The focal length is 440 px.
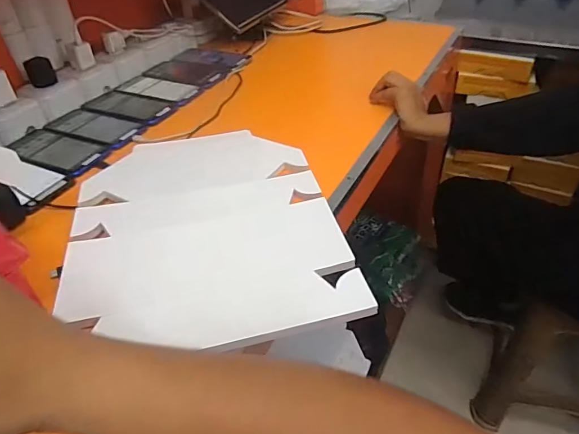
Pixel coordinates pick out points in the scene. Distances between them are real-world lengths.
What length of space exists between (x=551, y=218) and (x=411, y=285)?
59.9cm

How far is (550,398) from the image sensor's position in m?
1.118

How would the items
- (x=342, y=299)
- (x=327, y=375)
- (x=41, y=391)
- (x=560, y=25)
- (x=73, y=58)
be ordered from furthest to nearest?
(x=560, y=25), (x=73, y=58), (x=342, y=299), (x=327, y=375), (x=41, y=391)

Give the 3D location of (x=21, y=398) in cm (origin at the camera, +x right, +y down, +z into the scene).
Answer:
(-11.5, 7.8, 19.6)

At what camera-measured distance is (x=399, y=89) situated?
68.0cm

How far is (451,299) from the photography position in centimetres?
125.6

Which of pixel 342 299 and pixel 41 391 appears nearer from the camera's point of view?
pixel 41 391

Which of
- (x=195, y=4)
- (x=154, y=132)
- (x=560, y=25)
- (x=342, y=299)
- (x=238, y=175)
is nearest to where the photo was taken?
(x=342, y=299)

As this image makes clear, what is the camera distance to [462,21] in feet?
4.811

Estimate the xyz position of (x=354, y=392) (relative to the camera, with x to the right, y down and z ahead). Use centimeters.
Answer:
(3.8, 10.3, 26.3)

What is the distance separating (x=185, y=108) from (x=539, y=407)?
1.161 m

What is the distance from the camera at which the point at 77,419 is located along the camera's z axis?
0.213 meters

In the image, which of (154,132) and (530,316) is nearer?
(154,132)

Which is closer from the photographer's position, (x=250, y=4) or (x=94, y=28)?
(x=94, y=28)

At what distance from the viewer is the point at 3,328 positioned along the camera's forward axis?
0.198m

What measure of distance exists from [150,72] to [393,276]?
0.848 meters

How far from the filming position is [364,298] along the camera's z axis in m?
0.408

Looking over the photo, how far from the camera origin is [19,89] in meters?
0.741

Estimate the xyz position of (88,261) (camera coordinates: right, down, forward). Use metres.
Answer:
(-0.213, 0.046, 0.474)

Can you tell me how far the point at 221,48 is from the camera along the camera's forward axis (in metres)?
0.988

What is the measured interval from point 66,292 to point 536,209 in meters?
0.919

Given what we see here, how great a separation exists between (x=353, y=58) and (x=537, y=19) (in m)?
0.759

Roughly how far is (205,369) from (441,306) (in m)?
1.280
